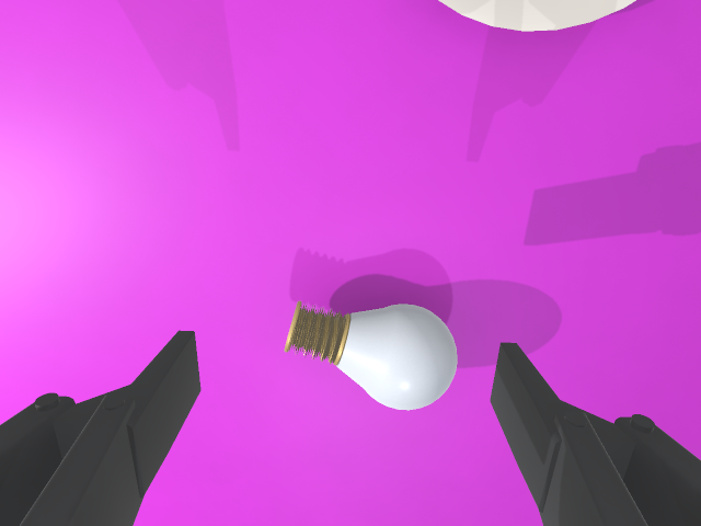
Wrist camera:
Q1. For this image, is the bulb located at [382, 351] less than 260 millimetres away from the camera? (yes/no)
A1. Yes.

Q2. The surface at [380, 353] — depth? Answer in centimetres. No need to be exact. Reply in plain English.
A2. The range from the camera to the surface at [380, 353] is 19 centimetres.

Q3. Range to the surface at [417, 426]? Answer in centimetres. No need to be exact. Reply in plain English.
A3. In camera coordinates, the surface at [417, 426] has a depth of 26 centimetres.

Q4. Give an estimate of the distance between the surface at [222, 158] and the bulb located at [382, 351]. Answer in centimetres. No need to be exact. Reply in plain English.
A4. The 3D distance between the surface at [222, 158] and the bulb located at [382, 351] comes to 12 centimetres.

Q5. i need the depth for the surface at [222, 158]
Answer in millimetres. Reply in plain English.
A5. The distance from the camera to the surface at [222, 158] is 207 millimetres.

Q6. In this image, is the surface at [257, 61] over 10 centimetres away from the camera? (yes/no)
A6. Yes.

